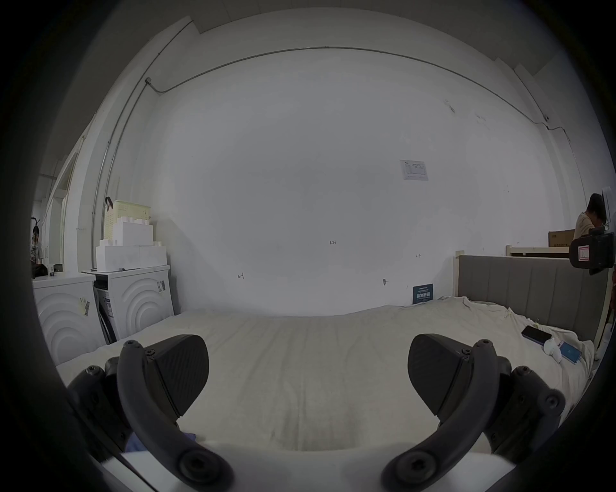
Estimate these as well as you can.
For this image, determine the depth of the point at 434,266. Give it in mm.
The point at 434,266 appears at a camera distance of 1122 millimeters.

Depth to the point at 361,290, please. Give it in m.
The camera is separated from the point at 361,290 by 1.150 meters.

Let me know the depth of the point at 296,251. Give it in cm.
The depth of the point at 296,251 is 118.2 centimeters.

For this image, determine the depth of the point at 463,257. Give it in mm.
The point at 463,257 appears at a camera distance of 968 millimeters.

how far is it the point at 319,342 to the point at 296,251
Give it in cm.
The actual distance between the point at 319,342 and the point at 296,251 is close to 60.8 centimeters.

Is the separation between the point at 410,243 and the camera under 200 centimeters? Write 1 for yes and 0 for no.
1

